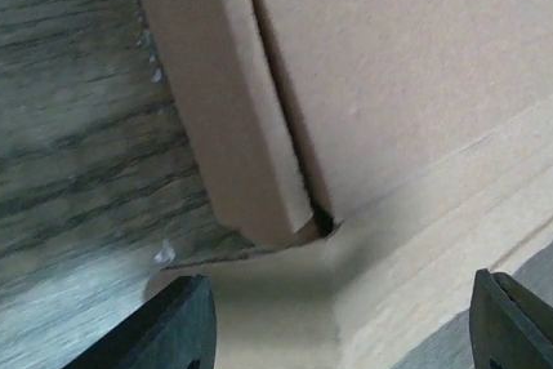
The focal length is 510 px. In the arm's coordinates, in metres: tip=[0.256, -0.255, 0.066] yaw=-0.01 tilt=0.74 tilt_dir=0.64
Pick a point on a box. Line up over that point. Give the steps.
Box: at (417, 14)
Spot straight below the gripper: (332, 297)
Gap right in the image ≈ 0.022 m
Gap up in the image ≈ 0.057 m
Image right, in the arm's axes = (cos(yaw), sin(yaw)) = (cos(-0.01), sin(-0.01)) = (1.000, -0.010)
Image up, in the arm's axes = (-sin(yaw), cos(yaw)) = (0.010, 1.000)
Move = gap right × image right + gap up × image up = 0.022 × (1.000, -0.010) + 0.057 × (0.010, 1.000) = (0.023, 0.057) m
Goal = tip + move = (0.256, -0.255) + (0.023, 0.057) = (0.279, -0.198) m
Distance to move = √(0.023² + 0.057²) = 0.061 m
Lined up already (within 0.02 m)? 0.061 ≥ 0.02, so no
